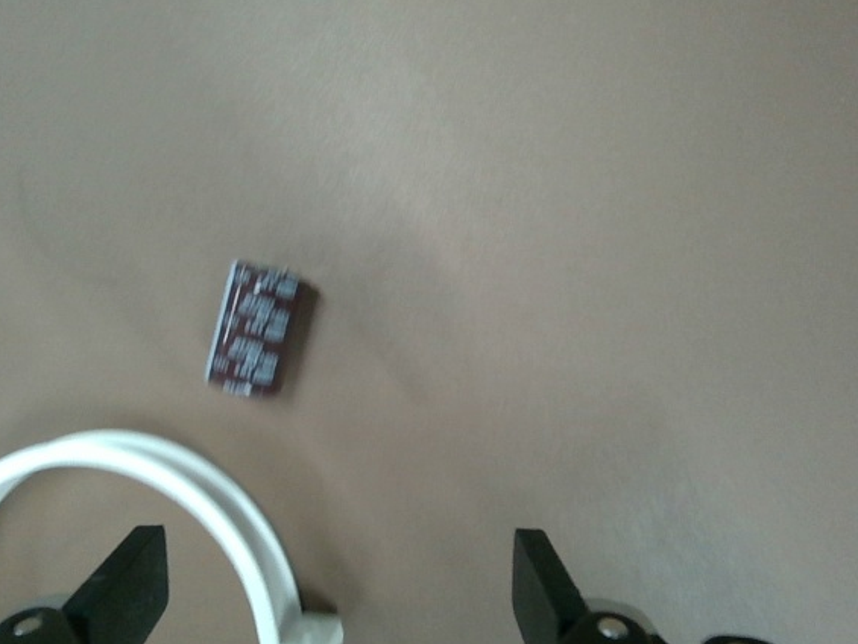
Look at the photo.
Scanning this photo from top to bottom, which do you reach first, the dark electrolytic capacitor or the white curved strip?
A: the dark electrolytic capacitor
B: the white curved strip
A
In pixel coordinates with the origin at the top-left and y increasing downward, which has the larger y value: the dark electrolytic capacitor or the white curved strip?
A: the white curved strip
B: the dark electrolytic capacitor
A
